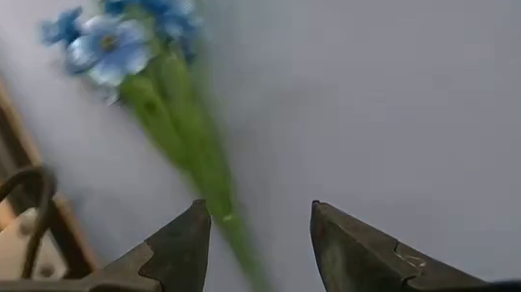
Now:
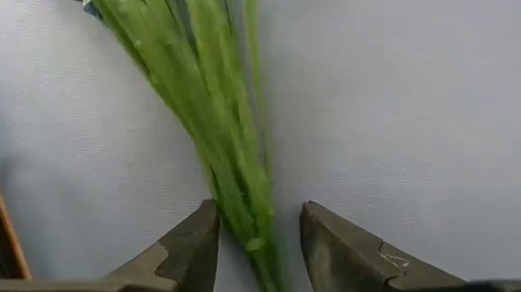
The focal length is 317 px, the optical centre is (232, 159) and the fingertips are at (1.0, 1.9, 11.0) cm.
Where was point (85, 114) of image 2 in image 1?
[120, 161]
